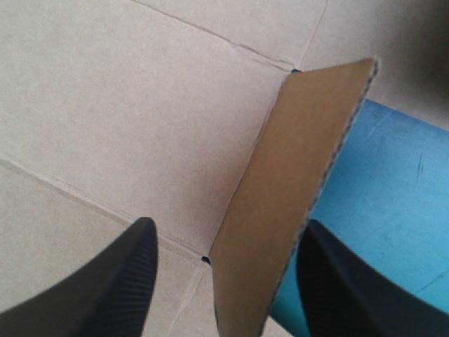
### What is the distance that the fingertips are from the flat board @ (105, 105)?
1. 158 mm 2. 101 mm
2

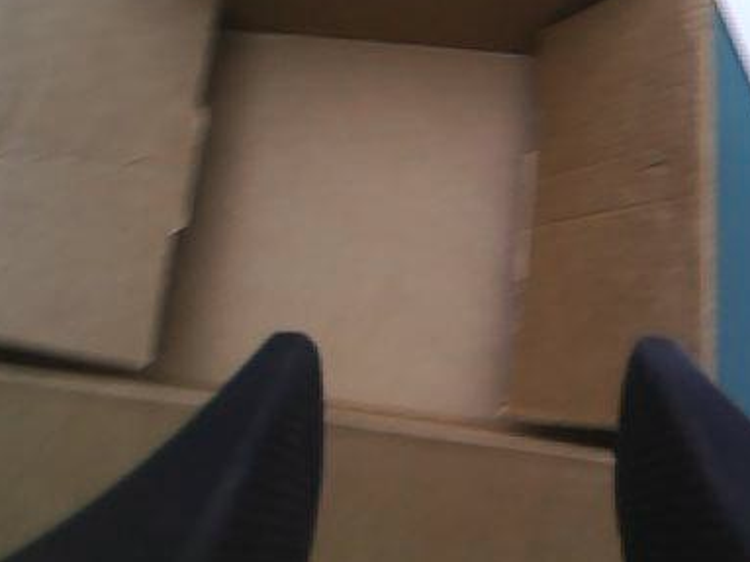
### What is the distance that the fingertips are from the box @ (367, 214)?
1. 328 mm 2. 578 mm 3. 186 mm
1

